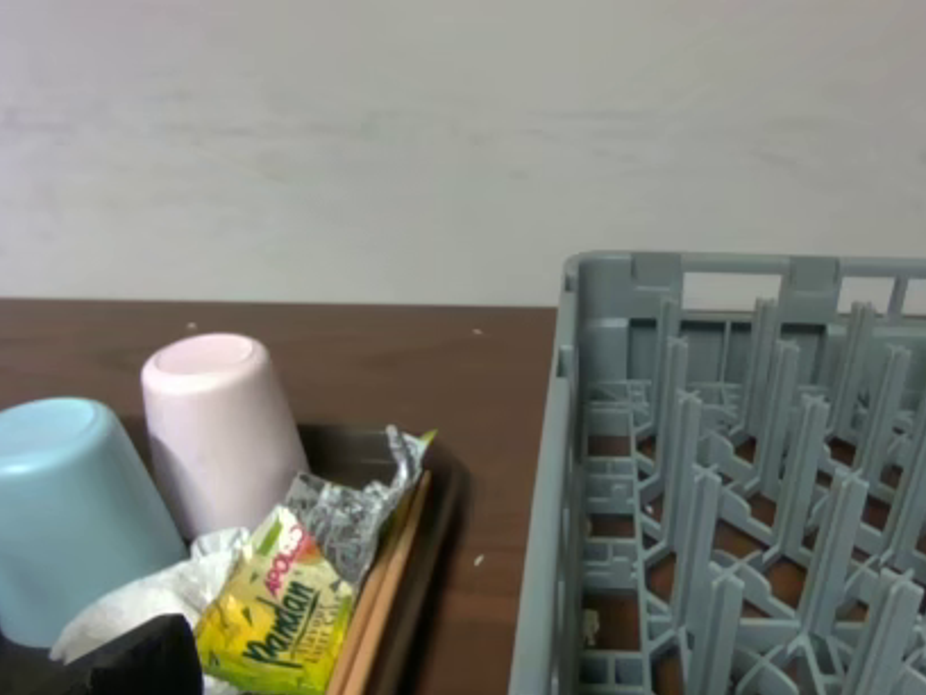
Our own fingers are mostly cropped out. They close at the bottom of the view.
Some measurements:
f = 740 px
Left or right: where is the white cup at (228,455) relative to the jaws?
left
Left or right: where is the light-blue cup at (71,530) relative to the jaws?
left
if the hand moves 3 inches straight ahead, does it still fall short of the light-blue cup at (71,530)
yes
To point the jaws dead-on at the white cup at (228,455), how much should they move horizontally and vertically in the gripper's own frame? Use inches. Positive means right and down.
(-6.2, 3.5)
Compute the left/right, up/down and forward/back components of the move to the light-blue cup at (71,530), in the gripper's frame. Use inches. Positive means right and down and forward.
(-7.7, 3.5, 6.4)
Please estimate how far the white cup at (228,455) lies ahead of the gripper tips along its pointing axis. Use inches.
8.8
